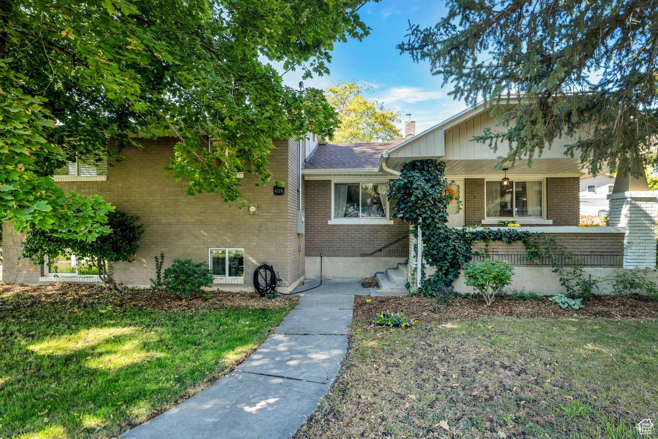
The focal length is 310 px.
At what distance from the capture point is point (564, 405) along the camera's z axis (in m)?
3.10

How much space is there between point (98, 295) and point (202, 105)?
5.64 m

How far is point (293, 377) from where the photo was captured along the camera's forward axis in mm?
3721

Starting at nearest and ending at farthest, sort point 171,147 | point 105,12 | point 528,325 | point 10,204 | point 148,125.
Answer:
point 10,204 < point 105,12 < point 528,325 < point 148,125 < point 171,147

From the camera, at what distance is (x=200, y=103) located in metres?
5.95

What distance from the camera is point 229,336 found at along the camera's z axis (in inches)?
199

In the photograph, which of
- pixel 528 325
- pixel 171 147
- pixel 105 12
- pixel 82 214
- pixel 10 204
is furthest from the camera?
pixel 171 147

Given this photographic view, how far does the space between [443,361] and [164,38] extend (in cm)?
624

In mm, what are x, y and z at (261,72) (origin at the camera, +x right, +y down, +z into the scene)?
(-1130, -2436, 5203)

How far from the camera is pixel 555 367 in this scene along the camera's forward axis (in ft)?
12.6

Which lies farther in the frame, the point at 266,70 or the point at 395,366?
the point at 266,70

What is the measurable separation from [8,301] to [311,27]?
911 centimetres

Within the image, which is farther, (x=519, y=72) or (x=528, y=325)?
(x=528, y=325)

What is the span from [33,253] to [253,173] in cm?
536

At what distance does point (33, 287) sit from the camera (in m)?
8.49

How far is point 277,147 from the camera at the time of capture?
8.03m

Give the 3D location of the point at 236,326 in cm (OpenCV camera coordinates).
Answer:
(-163, 189, 555)

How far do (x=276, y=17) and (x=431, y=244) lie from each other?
550cm

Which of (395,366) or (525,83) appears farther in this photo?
(525,83)

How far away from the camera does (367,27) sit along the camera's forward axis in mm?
5938

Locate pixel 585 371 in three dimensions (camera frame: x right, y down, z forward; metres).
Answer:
(3.07, 1.82, 3.75)

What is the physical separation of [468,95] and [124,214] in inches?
328

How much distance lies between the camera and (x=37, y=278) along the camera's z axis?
8.74 meters
